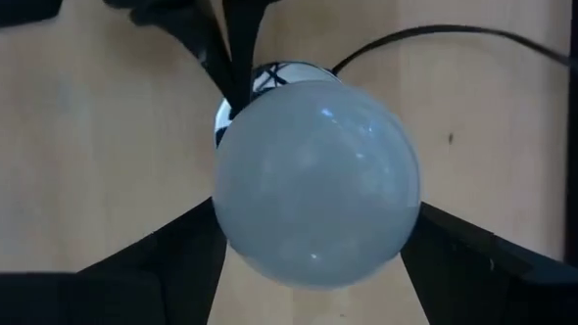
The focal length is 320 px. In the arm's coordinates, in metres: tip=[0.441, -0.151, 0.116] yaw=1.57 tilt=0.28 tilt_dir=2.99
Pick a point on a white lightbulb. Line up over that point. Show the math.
White lightbulb: pixel (317, 184)
Where the gripper would land: (310, 204)
Offset right in the image: about -0.002 m
Offset up in the image: about 0.012 m
Image right, in the arm's axes = (cos(yaw), sin(yaw)) = (cos(1.57), sin(1.57)) = (0.001, 1.000)
Image up, in the arm's axes = (-sin(yaw), cos(yaw)) = (-1.000, 0.001)
Move = offset right * image right + offset up * image up = -0.002 * (0.001, 1.000) + 0.012 * (-1.000, 0.001) = (-0.012, -0.002) m
New position = tip + move = (0.441, -0.151) + (-0.012, -0.002) = (0.429, -0.153) m
Length of the move = sqrt((-0.012)^2 + (-0.002)^2) = 0.012 m
Lined up already (within 0.02 m)? 0.012 < 0.02, so yes
